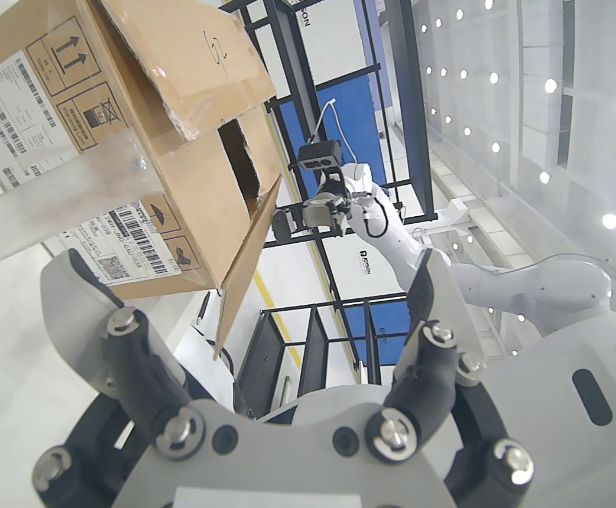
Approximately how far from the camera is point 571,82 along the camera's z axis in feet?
11.890

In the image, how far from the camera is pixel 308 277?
10.350 ft

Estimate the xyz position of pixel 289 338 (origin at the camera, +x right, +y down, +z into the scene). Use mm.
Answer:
(-150, 700, 2366)

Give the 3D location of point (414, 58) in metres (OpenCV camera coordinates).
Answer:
(0.292, -0.533, 0.752)

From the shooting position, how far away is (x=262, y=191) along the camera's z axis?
396mm

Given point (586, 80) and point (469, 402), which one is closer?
point (469, 402)

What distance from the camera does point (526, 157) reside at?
4729mm

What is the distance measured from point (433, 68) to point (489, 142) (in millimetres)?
1681

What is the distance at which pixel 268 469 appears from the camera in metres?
0.051

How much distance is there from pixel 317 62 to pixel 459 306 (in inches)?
122.82

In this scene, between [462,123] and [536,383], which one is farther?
[462,123]

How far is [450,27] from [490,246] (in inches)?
152.66

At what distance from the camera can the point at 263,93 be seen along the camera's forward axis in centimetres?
36.9

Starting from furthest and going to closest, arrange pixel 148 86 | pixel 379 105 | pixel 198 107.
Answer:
pixel 379 105 > pixel 198 107 > pixel 148 86

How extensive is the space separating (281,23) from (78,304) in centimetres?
95.5

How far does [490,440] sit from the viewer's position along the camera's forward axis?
70 mm

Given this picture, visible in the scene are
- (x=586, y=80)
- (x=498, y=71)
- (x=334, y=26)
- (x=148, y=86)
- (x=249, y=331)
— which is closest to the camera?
(x=148, y=86)

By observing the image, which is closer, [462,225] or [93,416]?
[93,416]

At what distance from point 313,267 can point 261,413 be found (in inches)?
78.26

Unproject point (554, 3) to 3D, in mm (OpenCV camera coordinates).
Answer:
(3161, -3175, 3285)

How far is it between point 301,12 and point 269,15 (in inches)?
88.82

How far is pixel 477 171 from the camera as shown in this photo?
5335 mm

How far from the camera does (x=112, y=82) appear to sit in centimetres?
15.6
